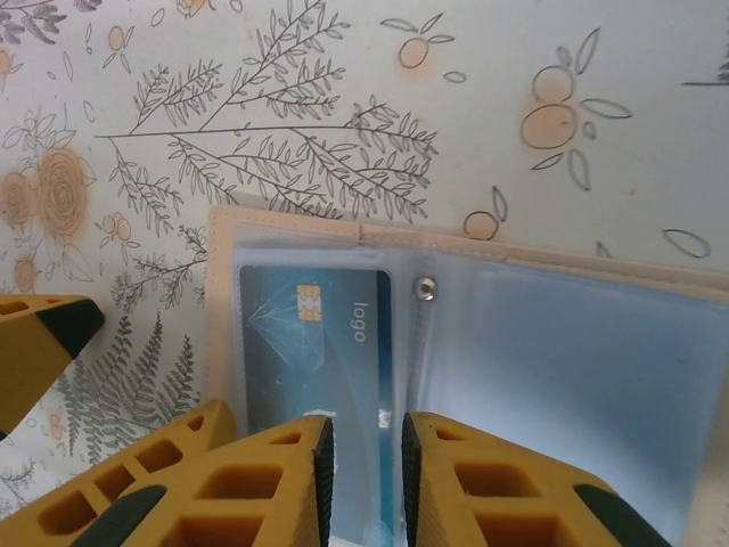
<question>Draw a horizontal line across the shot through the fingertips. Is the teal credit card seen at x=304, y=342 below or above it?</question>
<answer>above</answer>
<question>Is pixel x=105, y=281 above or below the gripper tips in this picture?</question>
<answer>above</answer>
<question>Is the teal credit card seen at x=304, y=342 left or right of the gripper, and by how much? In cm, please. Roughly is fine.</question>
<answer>left: 2 centimeters</answer>
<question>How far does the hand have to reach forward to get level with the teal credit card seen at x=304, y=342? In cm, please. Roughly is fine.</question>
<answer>5 centimeters</answer>
